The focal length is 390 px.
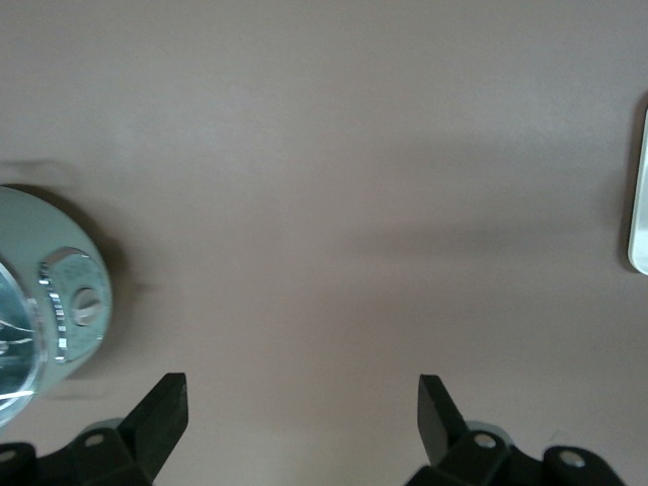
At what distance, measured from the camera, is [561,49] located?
0.421 meters

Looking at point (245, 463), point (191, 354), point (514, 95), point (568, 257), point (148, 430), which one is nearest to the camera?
point (148, 430)

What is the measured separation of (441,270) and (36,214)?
0.464 metres

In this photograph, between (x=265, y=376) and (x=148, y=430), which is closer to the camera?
(x=148, y=430)

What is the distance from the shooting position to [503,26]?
0.417 metres

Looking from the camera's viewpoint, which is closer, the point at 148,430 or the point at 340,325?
the point at 148,430

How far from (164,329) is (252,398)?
15.1 cm

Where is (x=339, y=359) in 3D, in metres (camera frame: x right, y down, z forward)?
(0.016, 0.149, 0.519)

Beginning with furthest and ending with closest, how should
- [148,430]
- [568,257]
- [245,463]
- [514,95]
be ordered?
1. [245,463]
2. [568,257]
3. [514,95]
4. [148,430]

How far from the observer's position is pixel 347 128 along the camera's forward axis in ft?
1.462

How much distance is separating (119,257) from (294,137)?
265mm

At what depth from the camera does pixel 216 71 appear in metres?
0.433

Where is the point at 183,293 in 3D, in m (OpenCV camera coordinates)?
(-0.183, 0.058, 0.499)

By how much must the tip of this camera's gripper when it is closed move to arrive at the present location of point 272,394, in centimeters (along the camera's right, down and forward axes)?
(-6.4, 13.8, 37.0)

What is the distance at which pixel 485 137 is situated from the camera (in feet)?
1.461

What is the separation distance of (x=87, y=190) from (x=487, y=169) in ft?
1.559

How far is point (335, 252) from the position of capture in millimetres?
483

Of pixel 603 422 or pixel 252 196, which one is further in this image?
pixel 603 422

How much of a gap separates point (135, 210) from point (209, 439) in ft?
1.101

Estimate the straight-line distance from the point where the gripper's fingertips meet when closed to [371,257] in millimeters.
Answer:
329

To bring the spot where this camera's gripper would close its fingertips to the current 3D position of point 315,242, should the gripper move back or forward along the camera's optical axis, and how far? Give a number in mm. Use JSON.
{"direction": "forward", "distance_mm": 315}

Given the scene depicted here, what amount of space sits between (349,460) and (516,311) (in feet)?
1.024

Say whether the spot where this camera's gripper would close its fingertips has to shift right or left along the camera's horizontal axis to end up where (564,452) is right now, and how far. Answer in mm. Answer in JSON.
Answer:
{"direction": "right", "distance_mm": 69}

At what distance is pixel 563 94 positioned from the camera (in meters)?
0.432

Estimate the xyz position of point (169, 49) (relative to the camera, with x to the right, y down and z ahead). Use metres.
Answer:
(-0.173, -0.218, 0.428)

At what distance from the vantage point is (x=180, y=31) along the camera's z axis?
0.423 meters

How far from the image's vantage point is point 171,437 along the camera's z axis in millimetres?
138
